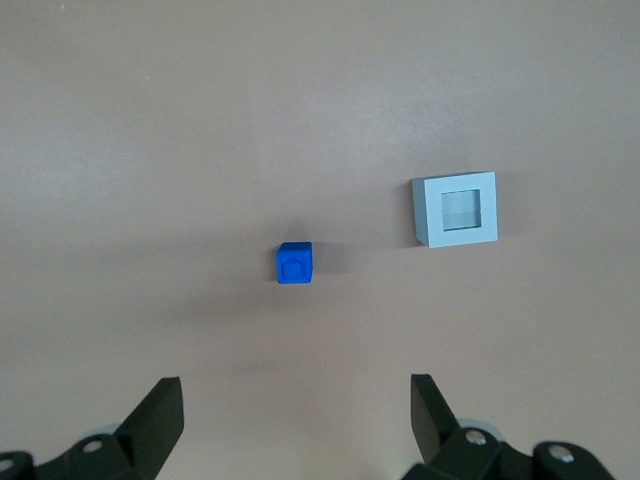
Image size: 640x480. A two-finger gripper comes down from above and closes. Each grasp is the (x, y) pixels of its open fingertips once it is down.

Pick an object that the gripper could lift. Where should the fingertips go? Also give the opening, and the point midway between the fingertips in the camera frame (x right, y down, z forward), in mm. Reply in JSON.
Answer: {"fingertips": [[272, 262], [320, 262]], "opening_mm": 68, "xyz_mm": [-40, 31, 552]}

